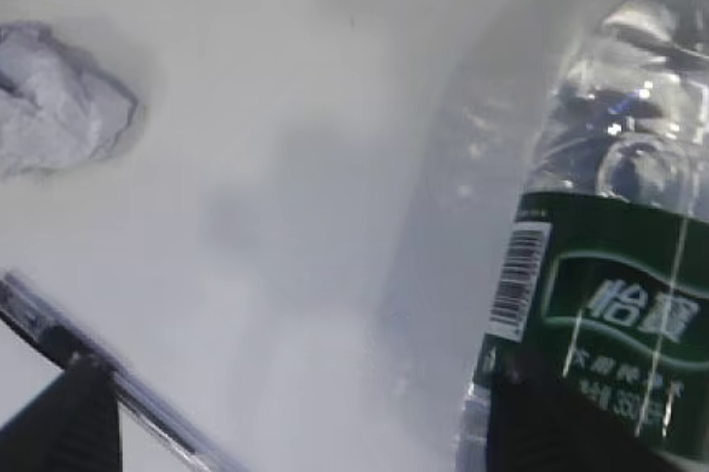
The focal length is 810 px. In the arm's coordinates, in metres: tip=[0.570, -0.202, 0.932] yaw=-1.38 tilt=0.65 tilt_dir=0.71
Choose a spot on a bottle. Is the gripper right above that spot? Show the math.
Bottle: at (631, 262)
Spot straight below the gripper: (455, 343)
Offset right in the image ≈ 0.052 m
Offset up in the image ≈ 0.022 m
Image right, in the arm's axes = (cos(yaw), sin(yaw)) = (cos(-1.38), sin(-1.38)) = (0.190, -0.982)
Image up, in the arm's axes = (-sin(yaw), cos(yaw)) = (0.982, 0.190)
Move = offset right × image right + offset up × image up = 0.052 × (0.190, -0.982) + 0.022 × (0.982, 0.190) = (0.031, -0.047) m
Goal = tip + move = (0.570, -0.202) + (0.031, -0.047) = (0.601, -0.249) m
Length of the move = √(0.031² + (-0.047)²) = 0.056 m
Lined up (within 0.02 m)? 0.056 ≥ 0.02, so no
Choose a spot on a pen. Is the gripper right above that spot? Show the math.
Pen: at (10, 300)
Spot straight below the gripper: (455, 343)
Offset right in the image ≈ -0.170 m
Offset up in the image ≈ 0.017 m
Image right, in the arm's axes = (cos(yaw), sin(yaw)) = (cos(-1.38), sin(-1.38)) = (0.190, -0.982)
Image up, in the arm's axes = (-sin(yaw), cos(yaw)) = (0.982, 0.190)
Move = offset right × image right + offset up × image up = -0.170 × (0.190, -0.982) + 0.017 × (0.982, 0.190) = (-0.016, 0.170) m
Goal = tip + move = (0.570, -0.202) + (-0.016, 0.170) = (0.554, -0.032) m
Length of the move = √((-0.016)² + 0.170²) = 0.171 m
Lined up (within 0.02 m)? 0.171 ≥ 0.02, so no
